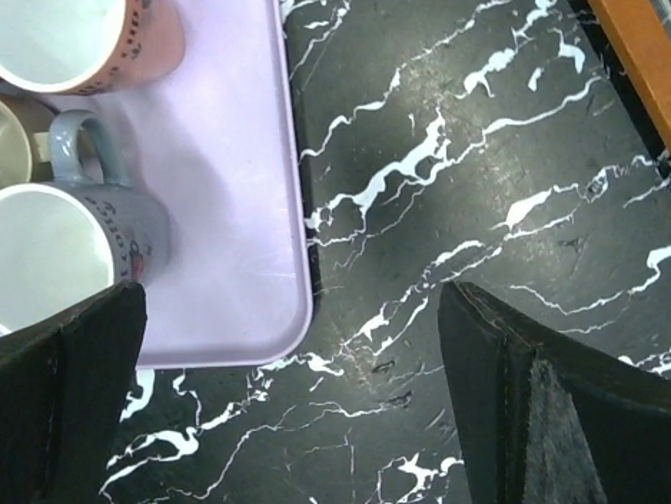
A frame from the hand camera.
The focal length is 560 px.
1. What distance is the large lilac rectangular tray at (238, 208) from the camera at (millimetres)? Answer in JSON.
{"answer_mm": 304}
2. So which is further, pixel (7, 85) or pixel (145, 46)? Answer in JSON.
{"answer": "pixel (7, 85)"}
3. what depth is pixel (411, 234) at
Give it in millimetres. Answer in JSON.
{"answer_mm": 299}
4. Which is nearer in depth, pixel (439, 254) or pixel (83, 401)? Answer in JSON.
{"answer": "pixel (83, 401)"}
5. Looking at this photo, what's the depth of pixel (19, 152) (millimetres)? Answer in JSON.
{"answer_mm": 302}
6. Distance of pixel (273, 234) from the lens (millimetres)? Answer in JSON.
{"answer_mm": 304}
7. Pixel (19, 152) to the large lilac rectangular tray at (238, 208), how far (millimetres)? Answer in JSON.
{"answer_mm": 126}
